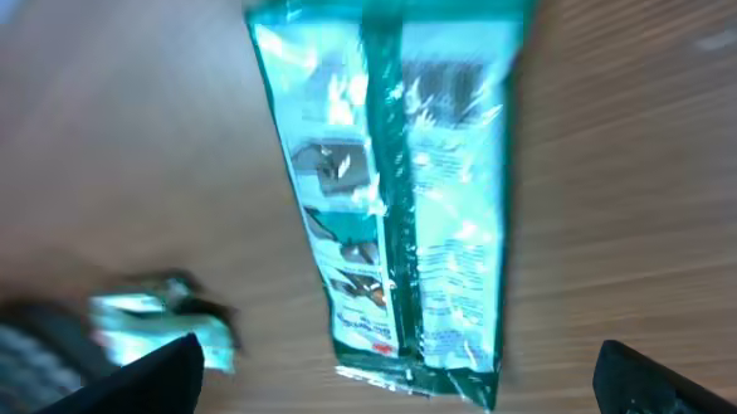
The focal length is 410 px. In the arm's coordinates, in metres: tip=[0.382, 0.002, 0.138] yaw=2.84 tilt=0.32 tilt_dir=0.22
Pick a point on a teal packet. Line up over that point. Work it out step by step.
Teal packet: pixel (386, 57)
Where the gripper would land: (476, 128)
Error right in the picture ≈ -0.048 m
Error up in the picture ≈ 0.033 m
Picture right, in the arm's axes = (cos(yaw), sin(yaw)) = (cos(2.84), sin(2.84)) = (-0.955, 0.297)
Picture up, in the arm's axes = (-sin(yaw), cos(yaw)) = (-0.297, -0.955)
Move = error right × picture right + error up × picture up = -0.048 × (-0.955, 0.297) + 0.033 × (-0.297, -0.955) = (0.036, -0.046) m
Goal = tip + move = (0.382, 0.002) + (0.036, -0.046) = (0.418, -0.044) m
Length of the move = √(0.036² + (-0.046)²) = 0.058 m
Lined up to begin with (within 0.02 m)? 0.058 ≥ 0.02, so no
